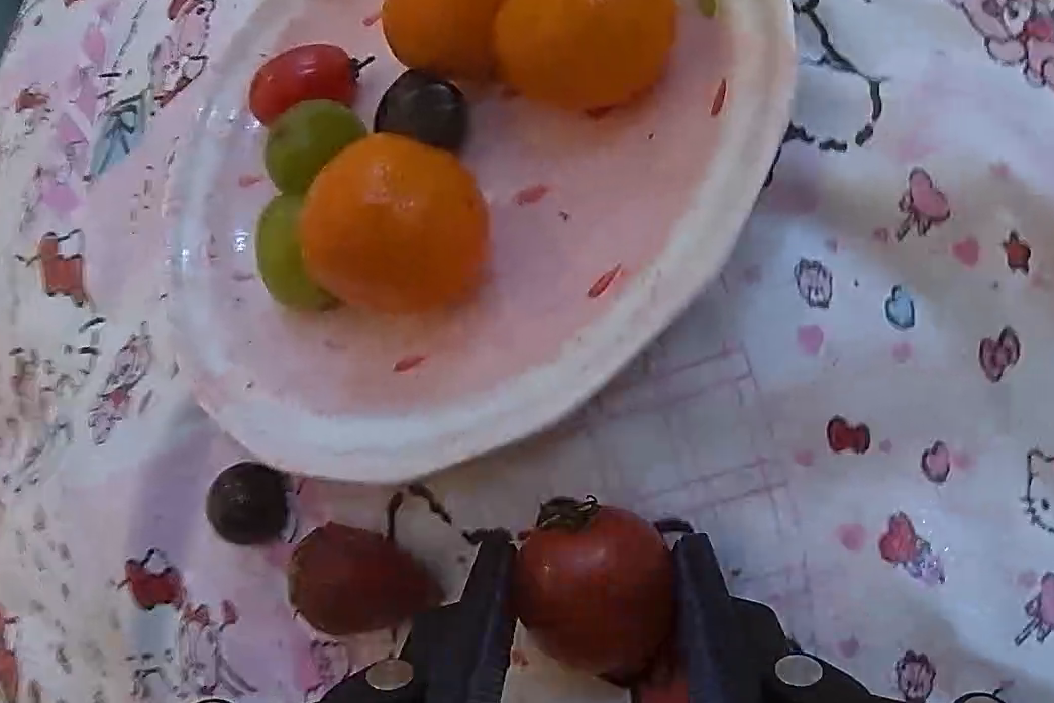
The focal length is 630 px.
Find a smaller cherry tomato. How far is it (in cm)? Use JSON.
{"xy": [596, 584], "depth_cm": 10.5}
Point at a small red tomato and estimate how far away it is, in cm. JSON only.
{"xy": [303, 77], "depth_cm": 15.9}
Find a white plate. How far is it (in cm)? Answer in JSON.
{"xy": [462, 425], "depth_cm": 12.2}
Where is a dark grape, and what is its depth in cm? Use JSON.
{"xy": [247, 503], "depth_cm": 15.2}
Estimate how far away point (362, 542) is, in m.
0.136
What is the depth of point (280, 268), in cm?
14.9
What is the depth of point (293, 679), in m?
0.150
